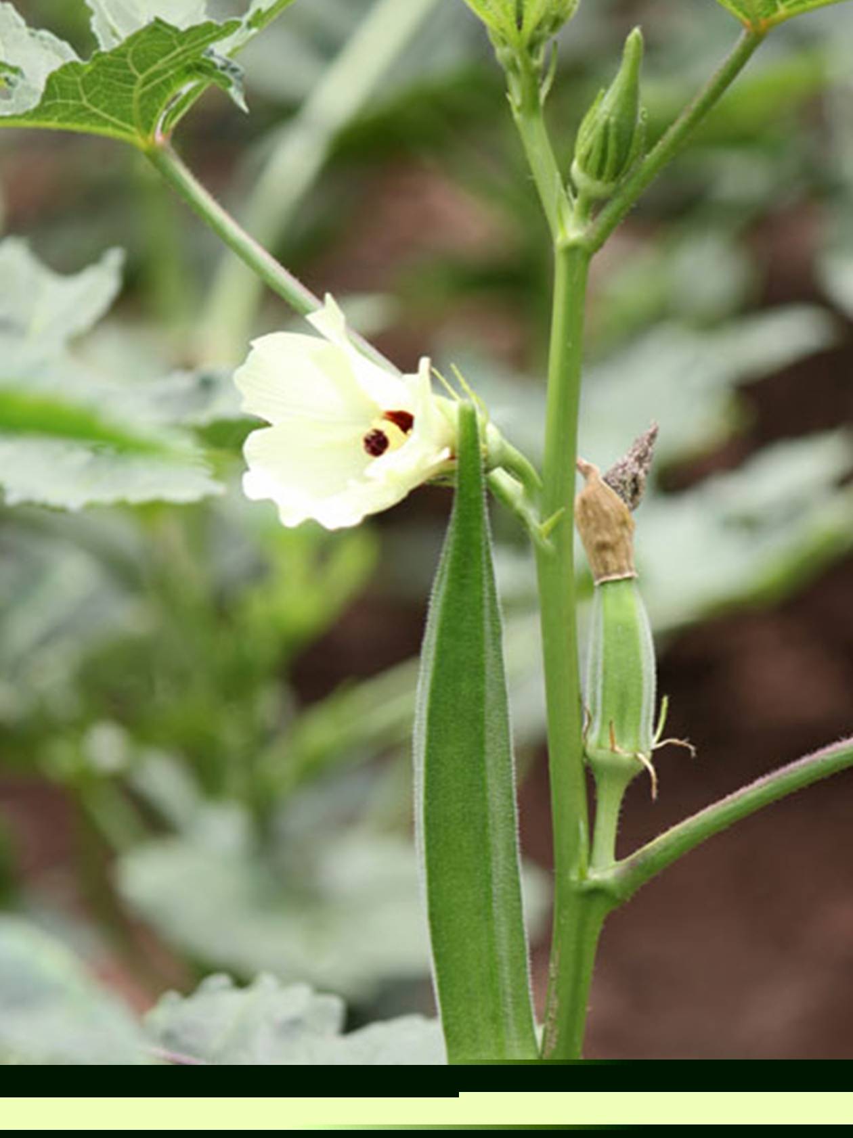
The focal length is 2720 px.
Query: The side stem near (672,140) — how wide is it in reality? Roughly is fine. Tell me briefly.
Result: Best guess: 4 mm.
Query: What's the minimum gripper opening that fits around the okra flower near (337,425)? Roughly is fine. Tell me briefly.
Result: I'd put it at 41 mm.
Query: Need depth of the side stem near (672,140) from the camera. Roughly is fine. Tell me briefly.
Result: Depth: 499 mm.
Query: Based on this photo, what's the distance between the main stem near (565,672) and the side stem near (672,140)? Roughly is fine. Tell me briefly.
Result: It comes to 100 mm.
